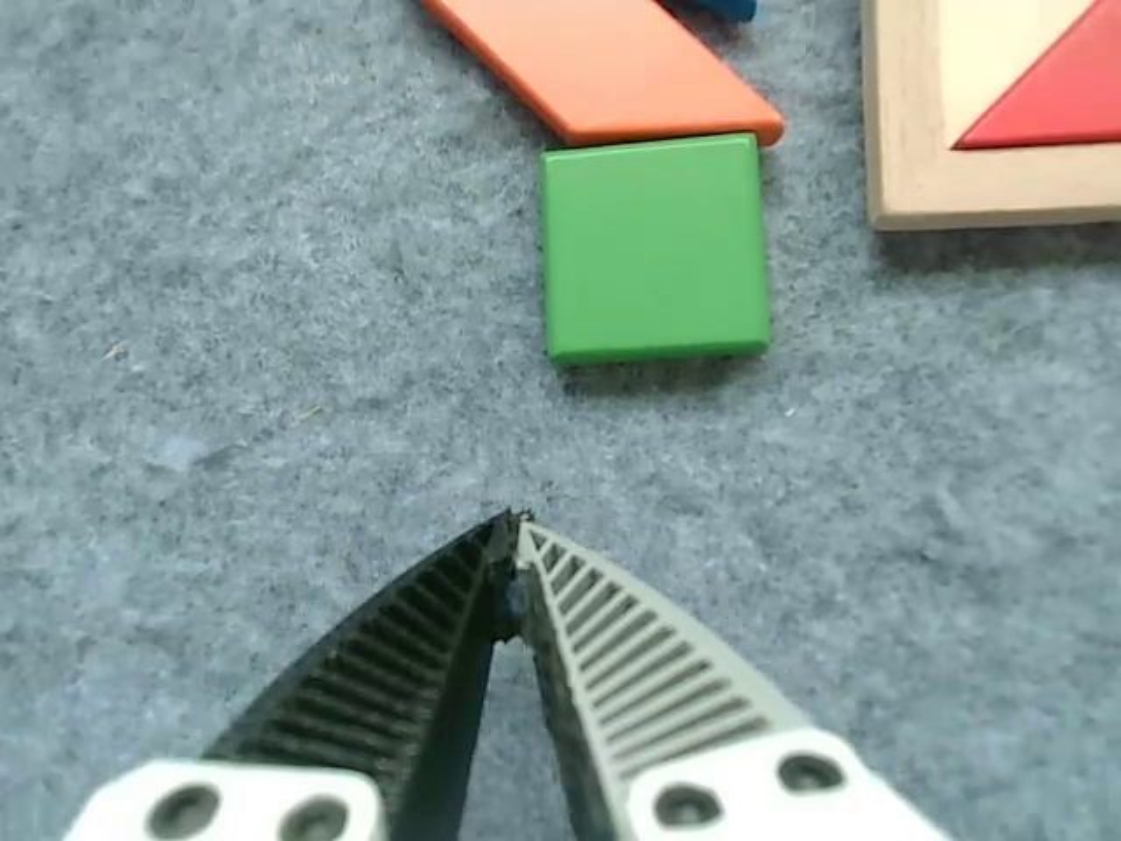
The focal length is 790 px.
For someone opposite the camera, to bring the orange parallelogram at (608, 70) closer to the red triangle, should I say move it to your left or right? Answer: Left
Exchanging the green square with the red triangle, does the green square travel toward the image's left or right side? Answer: Right
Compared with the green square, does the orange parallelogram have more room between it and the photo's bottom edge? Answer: Yes
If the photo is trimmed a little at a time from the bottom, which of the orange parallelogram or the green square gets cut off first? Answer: The green square
